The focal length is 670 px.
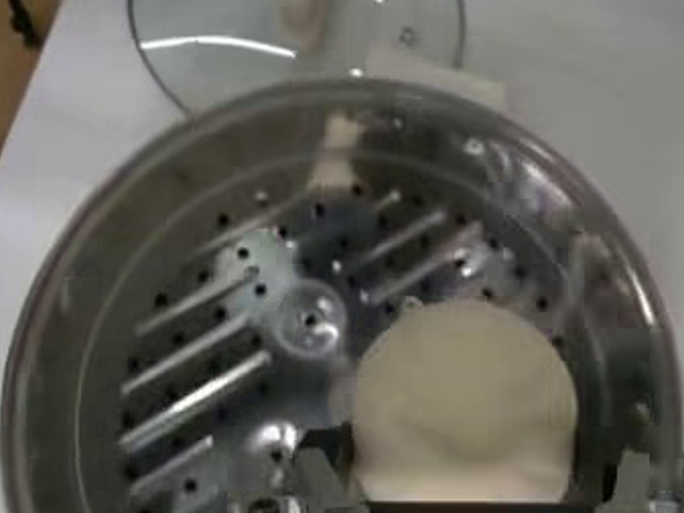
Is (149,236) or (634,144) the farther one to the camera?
(634,144)

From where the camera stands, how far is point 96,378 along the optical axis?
344mm

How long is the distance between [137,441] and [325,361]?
0.10m

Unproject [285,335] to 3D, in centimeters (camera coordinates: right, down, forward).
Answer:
(-2.9, 4.2, 36.1)

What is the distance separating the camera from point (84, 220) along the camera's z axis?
0.30 metres

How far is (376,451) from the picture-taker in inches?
8.68

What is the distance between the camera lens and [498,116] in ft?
1.09

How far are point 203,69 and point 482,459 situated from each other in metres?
0.45

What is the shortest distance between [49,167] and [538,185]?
1.268ft

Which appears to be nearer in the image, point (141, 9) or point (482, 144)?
point (482, 144)

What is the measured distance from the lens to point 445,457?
21.4 centimetres

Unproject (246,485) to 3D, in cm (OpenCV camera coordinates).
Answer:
(-2.2, 5.5, 16.4)

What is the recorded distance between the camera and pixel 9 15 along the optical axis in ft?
4.77

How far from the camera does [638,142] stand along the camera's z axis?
59.0 centimetres

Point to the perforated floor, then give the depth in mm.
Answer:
[230, 363], 357 mm

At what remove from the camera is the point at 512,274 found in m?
0.37

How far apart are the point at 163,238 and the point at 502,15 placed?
404 millimetres

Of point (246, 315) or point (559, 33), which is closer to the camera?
point (246, 315)
